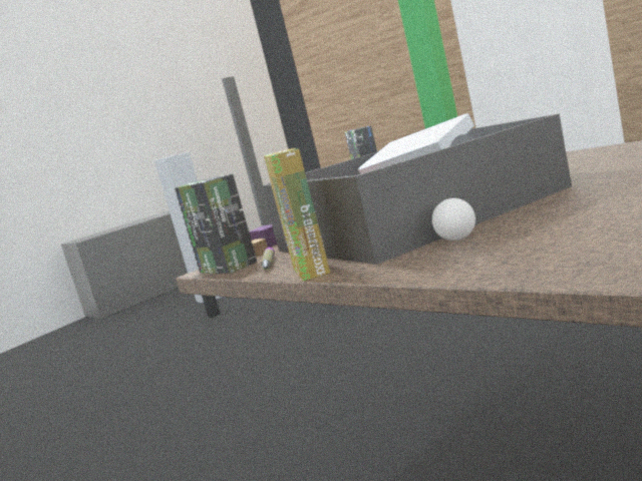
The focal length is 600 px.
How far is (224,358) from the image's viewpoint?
2423 mm

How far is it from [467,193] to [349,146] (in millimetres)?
415

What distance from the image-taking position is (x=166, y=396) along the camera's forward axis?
217.8 centimetres

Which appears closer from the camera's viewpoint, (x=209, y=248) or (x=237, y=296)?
(x=237, y=296)

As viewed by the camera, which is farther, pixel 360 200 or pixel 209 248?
pixel 209 248

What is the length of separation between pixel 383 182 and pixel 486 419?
0.941 metres

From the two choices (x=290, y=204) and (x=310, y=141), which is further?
(x=310, y=141)

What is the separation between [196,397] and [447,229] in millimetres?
1551

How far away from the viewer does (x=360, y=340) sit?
2243mm

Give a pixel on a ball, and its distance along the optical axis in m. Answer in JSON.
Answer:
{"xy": [453, 219], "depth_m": 0.781}

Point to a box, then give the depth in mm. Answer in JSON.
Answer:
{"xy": [297, 213], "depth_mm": 785}

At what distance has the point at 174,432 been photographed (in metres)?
1.868

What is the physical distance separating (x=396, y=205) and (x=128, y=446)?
56.39 inches

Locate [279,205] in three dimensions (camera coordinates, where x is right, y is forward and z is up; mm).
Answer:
(-58, 829, 48)

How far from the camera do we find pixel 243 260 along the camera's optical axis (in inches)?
38.86

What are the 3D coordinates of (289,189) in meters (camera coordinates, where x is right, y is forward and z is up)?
(-0.041, 0.779, 0.066)

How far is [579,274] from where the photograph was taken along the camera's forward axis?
0.564 m

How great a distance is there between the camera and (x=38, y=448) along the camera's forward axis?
6.579 feet

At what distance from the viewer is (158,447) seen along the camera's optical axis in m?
1.793
